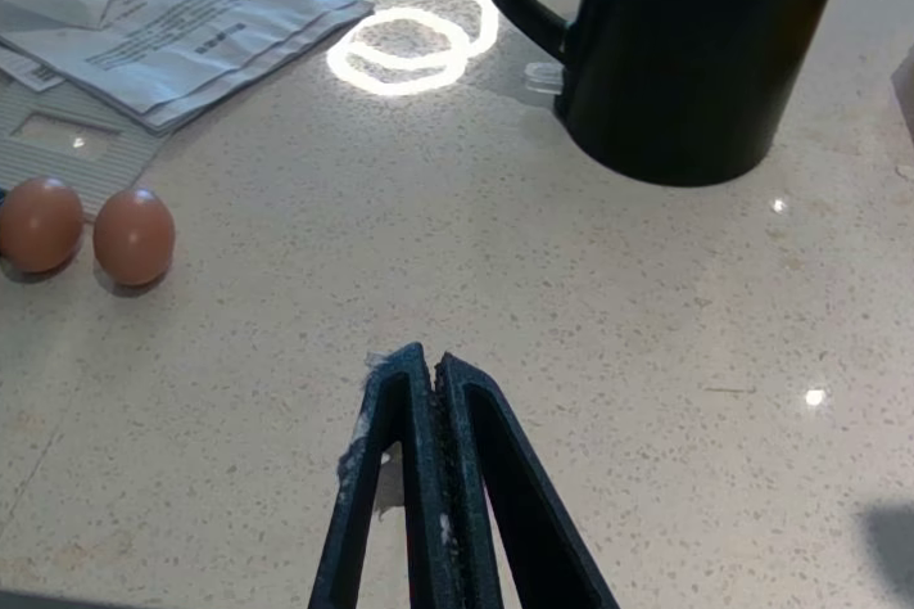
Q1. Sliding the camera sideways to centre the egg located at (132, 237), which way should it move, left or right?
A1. Left

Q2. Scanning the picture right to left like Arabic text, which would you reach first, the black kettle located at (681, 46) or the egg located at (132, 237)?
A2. The black kettle

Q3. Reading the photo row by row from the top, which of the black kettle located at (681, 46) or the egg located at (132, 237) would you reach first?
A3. The black kettle

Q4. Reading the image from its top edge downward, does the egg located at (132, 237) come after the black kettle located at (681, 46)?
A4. Yes

